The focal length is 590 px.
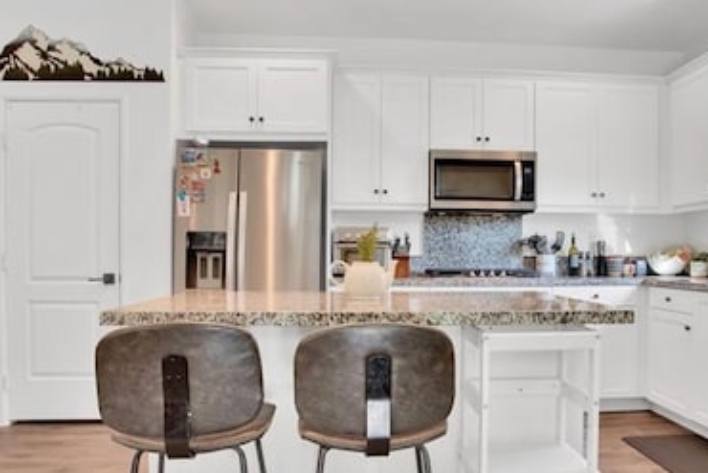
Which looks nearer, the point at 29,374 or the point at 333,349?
the point at 333,349

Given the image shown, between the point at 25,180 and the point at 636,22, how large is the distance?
4.40 meters

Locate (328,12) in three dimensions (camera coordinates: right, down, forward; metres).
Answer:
(-0.17, -1.60, 4.36)

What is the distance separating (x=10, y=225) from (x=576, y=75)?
13.2 feet

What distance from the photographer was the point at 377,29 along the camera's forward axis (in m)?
4.55

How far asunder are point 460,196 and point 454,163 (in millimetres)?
241

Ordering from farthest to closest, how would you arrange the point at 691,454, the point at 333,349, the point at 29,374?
the point at 29,374
the point at 691,454
the point at 333,349

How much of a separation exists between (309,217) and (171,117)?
110cm

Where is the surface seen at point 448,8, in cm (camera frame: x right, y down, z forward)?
(69, -162, 426)

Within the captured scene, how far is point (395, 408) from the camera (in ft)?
5.11

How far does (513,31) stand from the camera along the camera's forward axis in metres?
4.51

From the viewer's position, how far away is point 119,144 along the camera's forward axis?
3980mm

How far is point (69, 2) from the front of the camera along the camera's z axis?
401cm

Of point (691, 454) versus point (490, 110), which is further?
point (490, 110)

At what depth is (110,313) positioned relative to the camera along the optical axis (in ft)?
5.92

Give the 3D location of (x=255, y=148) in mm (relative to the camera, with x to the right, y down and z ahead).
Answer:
(-667, -604, 4199)

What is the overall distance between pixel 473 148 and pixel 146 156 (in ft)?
7.37

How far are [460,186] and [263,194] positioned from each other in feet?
4.64

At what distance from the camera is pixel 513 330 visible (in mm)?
1830

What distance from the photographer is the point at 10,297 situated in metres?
3.97

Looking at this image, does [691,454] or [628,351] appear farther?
[628,351]

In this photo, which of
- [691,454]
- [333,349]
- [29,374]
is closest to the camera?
[333,349]

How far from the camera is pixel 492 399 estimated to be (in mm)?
1965
